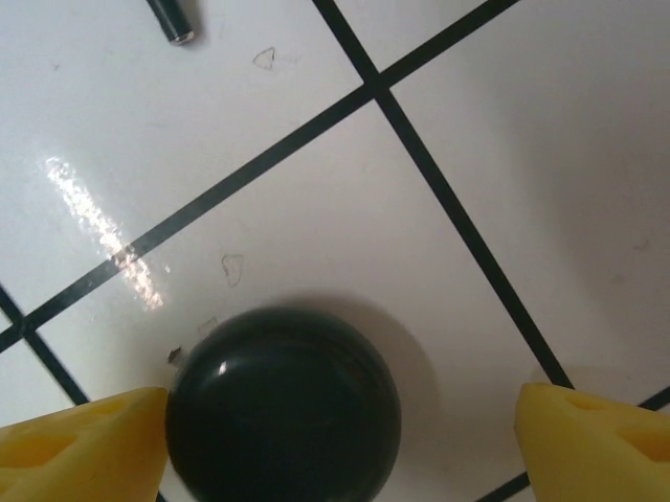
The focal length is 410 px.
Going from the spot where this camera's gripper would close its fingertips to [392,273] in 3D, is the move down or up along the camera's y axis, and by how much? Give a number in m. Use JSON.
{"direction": "up", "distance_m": 0.030}

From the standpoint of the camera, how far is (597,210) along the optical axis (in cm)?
9.4

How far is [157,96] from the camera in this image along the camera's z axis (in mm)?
91

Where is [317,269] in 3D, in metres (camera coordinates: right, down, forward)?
(-0.004, 0.003, 0.096)

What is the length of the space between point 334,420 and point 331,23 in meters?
0.084

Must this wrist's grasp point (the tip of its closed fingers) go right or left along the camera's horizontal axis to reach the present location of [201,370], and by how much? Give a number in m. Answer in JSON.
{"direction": "left", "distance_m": 0.029}

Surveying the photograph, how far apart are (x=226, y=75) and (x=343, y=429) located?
0.079 m

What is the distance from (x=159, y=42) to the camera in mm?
90

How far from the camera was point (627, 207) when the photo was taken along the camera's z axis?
0.094 meters

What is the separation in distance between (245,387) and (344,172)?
0.165ft

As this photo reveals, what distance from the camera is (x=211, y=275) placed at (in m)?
0.096

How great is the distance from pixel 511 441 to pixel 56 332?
11.3 centimetres

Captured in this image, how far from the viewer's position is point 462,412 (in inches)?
3.93

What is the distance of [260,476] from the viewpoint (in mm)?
82

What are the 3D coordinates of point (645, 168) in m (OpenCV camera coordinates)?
(0.071, -0.020, 0.093)

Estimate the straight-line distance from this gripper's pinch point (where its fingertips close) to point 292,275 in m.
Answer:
0.032

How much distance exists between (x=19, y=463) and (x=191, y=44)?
3.41 inches

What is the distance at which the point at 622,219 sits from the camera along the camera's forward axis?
0.309 feet

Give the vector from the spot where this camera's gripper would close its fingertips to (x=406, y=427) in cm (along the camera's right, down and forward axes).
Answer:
(1.5, 0.7, 0.7)

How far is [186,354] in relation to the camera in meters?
0.098

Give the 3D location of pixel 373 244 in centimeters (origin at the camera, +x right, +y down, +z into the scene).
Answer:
(0.9, -0.3, 9.5)

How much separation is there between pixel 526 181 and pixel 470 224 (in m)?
0.016
